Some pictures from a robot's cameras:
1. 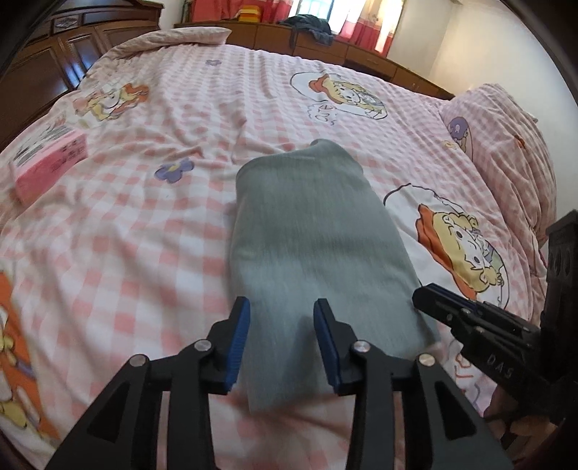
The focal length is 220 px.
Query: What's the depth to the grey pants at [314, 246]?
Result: 16.8 cm.
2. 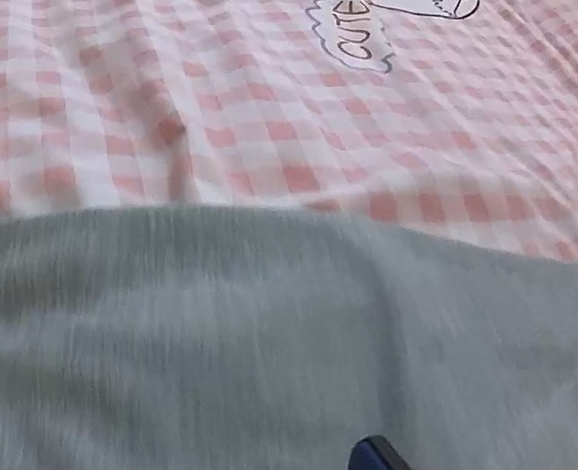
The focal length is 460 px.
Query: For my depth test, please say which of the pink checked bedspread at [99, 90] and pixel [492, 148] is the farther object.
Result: Pixel [492, 148] is further away.
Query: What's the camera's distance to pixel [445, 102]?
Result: I'd say 35.9 cm.
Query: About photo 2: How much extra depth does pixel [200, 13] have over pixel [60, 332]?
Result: Pixel [200, 13] sits 17.8 cm further back.
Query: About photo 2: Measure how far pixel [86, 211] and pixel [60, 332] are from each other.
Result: I get 6.0 cm.
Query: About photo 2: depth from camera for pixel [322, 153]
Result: I'd estimate 27.0 cm.
